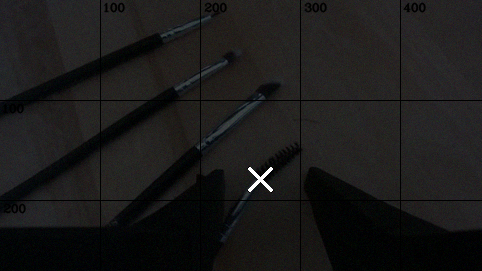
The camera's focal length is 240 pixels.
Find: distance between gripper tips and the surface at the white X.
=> Right now, the surface at the white X is 0.014 m from the gripper tips.
